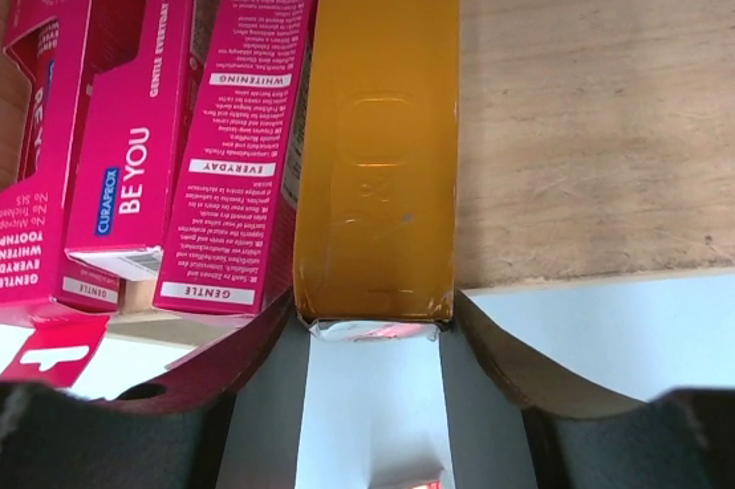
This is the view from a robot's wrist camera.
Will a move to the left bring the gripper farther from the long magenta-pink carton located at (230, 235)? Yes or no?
No
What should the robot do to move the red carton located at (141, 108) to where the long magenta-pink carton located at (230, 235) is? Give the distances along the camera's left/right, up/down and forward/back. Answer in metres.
0.033 m to the right, 0.040 m down, 0.017 m back
